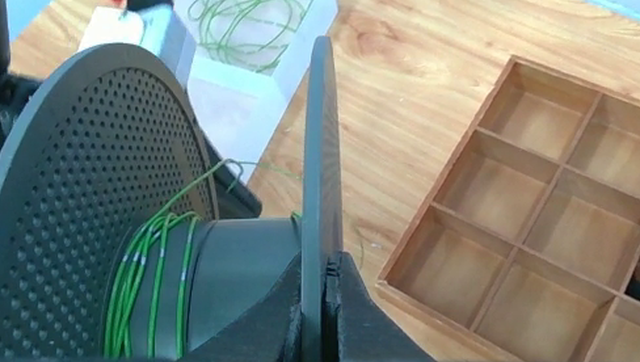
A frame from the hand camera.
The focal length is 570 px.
Who's farther from the camera here, pixel x=491, y=316 or pixel x=101, y=348? Pixel x=491, y=316
Could you figure out which of pixel x=408, y=64 and pixel x=421, y=331 is farther away? Pixel x=408, y=64
How much more depth does pixel x=234, y=47 have than pixel x=548, y=113? In cm, please. Round it. Say it as you would aloud. Twelve centimetres
Camera-to-pixel x=510, y=332 range? In cm, please. Round it. Say it as you would aloud. Forty-seven centimetres
how far is pixel x=421, y=331 from pixel x=510, y=332 in real life
In cm, please. Round it. Say it as you would aloud. Eight centimetres
Please determine how far apart pixel x=408, y=64 and pixel x=234, y=47 are. In cm, please. Round it. Say it as you would aloud. Twenty-one centimetres
